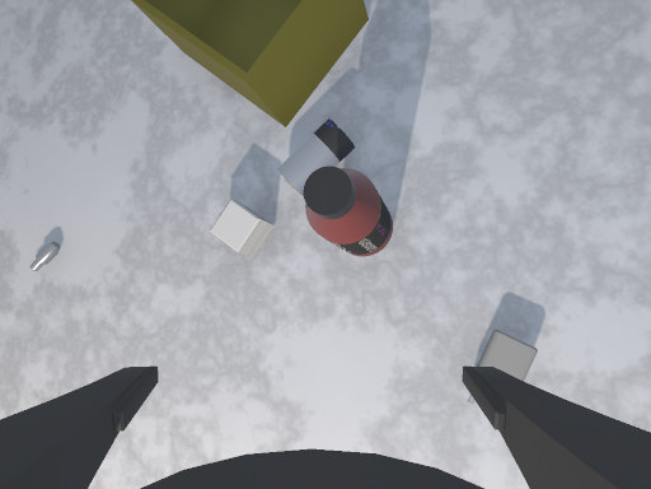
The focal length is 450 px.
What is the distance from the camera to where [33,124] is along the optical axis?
1.623ft

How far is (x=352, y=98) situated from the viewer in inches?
15.72

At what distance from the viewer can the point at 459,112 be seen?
1.221 feet

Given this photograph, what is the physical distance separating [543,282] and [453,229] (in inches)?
3.03

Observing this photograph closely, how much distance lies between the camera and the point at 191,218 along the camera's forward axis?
425 millimetres

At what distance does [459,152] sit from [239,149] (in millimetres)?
199

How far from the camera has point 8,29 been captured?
0.53 metres

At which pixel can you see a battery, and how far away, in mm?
(315, 154), 366 mm

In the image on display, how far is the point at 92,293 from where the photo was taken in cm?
44.2

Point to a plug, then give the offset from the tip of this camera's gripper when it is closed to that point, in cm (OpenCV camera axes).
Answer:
[506, 355], offset (13.3, 4.5, 19.9)

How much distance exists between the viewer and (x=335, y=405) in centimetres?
36.4

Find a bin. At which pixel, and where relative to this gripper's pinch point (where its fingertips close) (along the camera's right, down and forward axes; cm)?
[248,36], offset (-7.1, -23.6, 31.5)

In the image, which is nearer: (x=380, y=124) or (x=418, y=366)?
(x=418, y=366)

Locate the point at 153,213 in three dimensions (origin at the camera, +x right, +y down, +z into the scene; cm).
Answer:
(-16.8, -3.0, 43.7)

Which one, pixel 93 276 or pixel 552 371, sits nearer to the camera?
pixel 552 371

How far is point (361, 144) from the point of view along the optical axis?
39.1cm

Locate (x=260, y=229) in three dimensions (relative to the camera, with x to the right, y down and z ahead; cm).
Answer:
(-5.6, -1.2, 38.0)

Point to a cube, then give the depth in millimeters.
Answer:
[242,228], 372 millimeters

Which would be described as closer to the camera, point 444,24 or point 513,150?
point 513,150

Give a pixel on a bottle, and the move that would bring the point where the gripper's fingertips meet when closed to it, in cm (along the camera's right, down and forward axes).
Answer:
(347, 210), offset (1.7, -5.5, 15.2)

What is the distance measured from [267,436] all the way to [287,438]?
1.8 centimetres

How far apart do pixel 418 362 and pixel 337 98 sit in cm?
23.8
